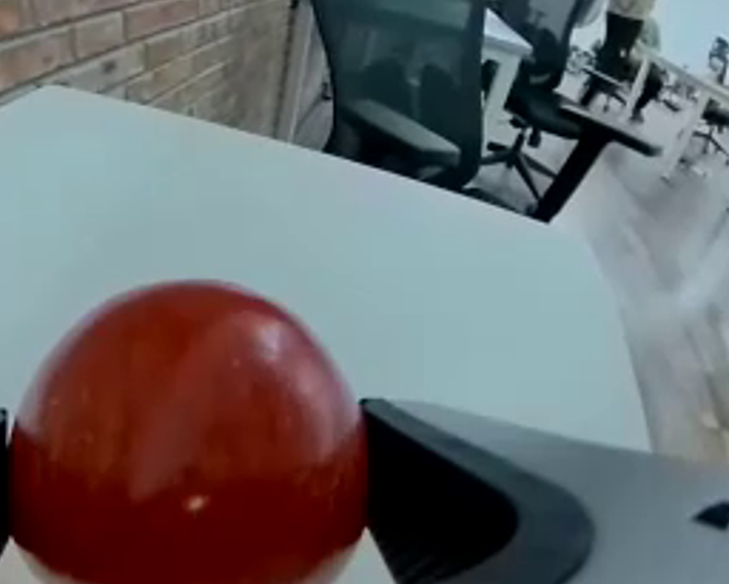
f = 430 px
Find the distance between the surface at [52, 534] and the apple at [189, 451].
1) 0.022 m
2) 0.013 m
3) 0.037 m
3)
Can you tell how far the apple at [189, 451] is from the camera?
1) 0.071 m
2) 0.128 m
1)
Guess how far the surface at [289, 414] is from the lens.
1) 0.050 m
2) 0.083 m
2)
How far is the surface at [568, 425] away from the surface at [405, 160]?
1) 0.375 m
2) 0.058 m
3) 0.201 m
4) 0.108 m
1)
